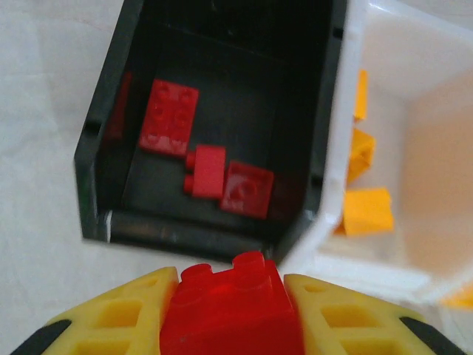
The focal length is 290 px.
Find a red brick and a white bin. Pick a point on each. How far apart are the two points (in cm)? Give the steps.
Red brick: at (229, 296), depth: about 6.6 cm
White bin: at (336, 126), depth: about 15.6 cm
Difference across the image: about 7.9 cm
Depth difference = 15.6 - 6.6 = 9.0 cm
Total distance = sqrt(difference across the image^2 + depth difference^2) = sqrt(7.9^2 + 9.0^2) = 12.0 cm
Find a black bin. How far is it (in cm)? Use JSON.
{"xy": [100, 140], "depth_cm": 13.2}
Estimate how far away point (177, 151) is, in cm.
19.4
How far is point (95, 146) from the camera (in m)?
0.13
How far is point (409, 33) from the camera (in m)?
0.19
